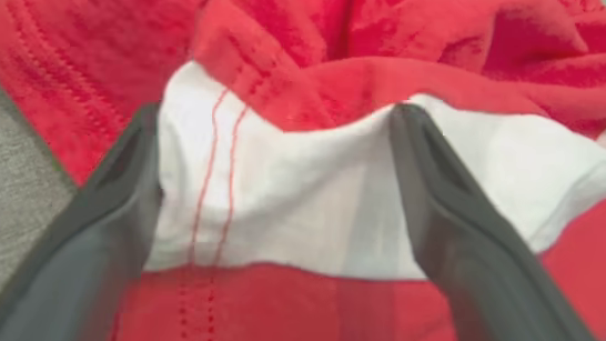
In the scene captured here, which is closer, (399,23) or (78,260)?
(78,260)

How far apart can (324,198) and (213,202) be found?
0.97 inches

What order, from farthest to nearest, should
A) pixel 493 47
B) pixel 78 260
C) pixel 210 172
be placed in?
1. pixel 493 47
2. pixel 210 172
3. pixel 78 260

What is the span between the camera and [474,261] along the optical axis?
0.255 feet

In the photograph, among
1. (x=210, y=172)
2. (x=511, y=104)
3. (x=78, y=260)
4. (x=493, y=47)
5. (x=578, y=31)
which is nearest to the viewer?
(x=78, y=260)

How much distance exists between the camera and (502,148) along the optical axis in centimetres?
14.6

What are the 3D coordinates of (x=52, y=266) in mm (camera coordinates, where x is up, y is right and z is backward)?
(-13, -33, -71)

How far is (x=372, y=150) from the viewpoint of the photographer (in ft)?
0.382

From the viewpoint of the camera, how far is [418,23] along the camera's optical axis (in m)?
0.152

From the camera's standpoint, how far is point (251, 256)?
0.121 m

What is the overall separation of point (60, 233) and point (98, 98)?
0.218ft

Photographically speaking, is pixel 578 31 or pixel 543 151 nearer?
pixel 543 151

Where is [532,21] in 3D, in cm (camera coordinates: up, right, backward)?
(5.2, 8.0, -18.8)

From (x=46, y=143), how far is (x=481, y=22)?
12.8 cm

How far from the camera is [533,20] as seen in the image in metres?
0.189

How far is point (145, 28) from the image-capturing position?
12.5cm

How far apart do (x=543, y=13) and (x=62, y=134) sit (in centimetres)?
16.2

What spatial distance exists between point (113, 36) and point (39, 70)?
22mm

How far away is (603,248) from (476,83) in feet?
0.362

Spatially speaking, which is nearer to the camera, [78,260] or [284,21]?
[78,260]

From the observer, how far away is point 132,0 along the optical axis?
122 mm

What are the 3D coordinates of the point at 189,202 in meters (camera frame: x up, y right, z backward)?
(-0.006, -0.022, -0.106)

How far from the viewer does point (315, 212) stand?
0.391 feet
